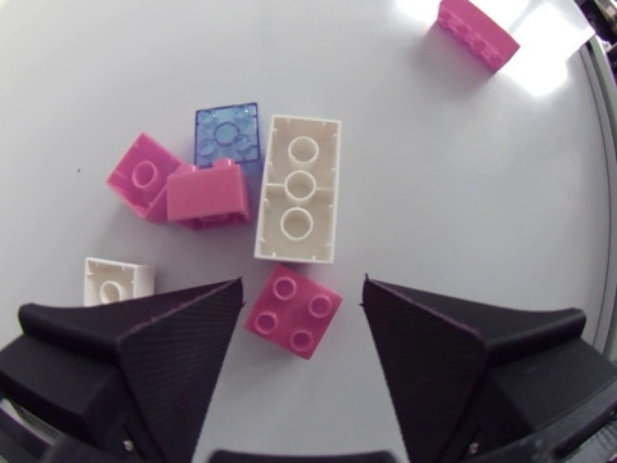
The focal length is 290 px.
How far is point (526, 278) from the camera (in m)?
0.138
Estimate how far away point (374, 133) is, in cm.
15.1
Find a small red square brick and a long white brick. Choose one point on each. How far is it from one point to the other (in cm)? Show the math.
Small red square brick: pixel (295, 309), depth ≈ 11.3 cm
Long white brick: pixel (298, 188), depth ≈ 12.4 cm
Difference in the image plane ≈ 4.9 cm
Depth difference = 12.4 - 11.3 = 1.1 cm
Straight-line distance = sqrt(difference in the image plane^2 + depth difference^2) = sqrt(4.9^2 + 1.1^2) = 5.0 cm
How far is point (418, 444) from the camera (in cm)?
6.4
